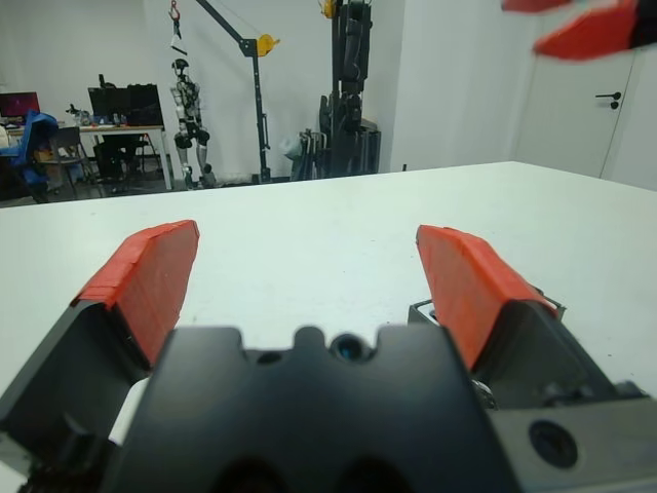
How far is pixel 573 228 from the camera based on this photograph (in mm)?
451

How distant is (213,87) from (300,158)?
0.908 meters

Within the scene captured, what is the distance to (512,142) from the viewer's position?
8.111ft

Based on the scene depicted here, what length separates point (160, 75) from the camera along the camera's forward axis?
2.412 meters

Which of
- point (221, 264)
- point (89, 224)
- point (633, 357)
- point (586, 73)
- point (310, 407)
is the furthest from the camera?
point (586, 73)

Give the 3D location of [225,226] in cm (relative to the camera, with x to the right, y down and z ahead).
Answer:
(-11.7, -4.5, 43.4)

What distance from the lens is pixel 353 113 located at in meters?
1.738

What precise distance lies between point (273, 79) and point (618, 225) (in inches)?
106.40

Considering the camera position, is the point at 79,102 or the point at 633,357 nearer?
the point at 633,357

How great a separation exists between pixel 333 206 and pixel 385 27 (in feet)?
7.577

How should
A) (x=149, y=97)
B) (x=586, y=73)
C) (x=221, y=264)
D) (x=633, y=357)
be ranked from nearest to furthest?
(x=633, y=357) → (x=221, y=264) → (x=586, y=73) → (x=149, y=97)

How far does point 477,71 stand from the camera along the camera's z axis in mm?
2207

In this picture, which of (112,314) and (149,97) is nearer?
(112,314)

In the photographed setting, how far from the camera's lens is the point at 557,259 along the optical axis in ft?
1.172

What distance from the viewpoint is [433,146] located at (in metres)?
2.397

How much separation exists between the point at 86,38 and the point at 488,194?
3.795 m

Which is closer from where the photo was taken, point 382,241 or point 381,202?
point 382,241

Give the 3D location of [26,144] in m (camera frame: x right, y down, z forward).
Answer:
(-2.096, -0.848, 2.240)

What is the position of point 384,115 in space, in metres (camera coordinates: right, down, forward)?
(0.578, -1.093, 2.357)

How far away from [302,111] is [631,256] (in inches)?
108.26

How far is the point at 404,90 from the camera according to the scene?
7.202 ft

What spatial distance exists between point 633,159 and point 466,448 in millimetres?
2446

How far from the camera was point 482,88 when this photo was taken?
2.260 meters
